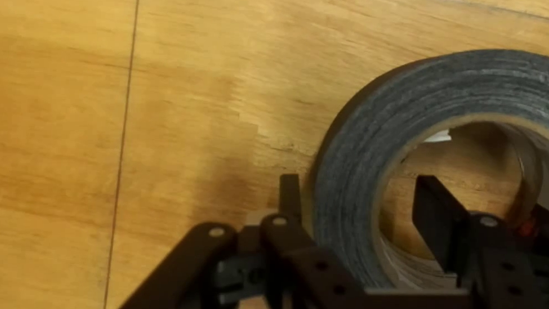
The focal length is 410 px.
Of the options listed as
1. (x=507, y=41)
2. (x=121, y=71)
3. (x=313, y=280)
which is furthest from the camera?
(x=121, y=71)

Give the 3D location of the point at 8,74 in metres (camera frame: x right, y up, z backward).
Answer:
(-0.133, 0.040, -0.207)

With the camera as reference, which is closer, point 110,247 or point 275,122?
point 275,122

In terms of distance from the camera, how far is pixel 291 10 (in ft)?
0.61

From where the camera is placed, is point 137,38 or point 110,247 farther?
point 110,247

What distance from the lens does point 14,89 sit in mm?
209

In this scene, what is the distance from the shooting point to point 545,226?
119 millimetres

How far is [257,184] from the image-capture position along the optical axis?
20.4 centimetres

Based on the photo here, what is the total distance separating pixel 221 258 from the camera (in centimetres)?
10.9

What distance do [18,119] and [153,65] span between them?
0.254 ft

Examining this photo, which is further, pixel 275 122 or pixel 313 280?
pixel 275 122

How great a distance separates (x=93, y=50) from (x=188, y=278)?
146mm

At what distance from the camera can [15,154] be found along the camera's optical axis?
0.21 m

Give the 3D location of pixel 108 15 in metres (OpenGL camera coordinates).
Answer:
(-0.080, 0.067, -0.197)

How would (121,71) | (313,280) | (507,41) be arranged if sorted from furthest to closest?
(121,71), (507,41), (313,280)

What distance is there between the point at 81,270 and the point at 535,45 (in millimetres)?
251

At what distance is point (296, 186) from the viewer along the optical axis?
15.1 centimetres

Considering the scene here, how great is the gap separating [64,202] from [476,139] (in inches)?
8.20

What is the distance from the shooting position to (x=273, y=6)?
0.616 feet

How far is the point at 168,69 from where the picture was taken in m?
0.20

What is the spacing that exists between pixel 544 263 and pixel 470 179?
3.23 inches

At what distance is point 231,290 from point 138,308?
0.03 meters

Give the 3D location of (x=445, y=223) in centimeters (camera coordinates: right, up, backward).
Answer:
(5.7, -2.3, -13.6)
